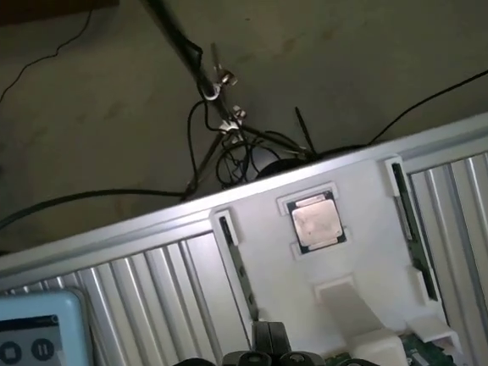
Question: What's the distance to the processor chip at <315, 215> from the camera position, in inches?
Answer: 13

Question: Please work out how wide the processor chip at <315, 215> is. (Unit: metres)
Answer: 0.04

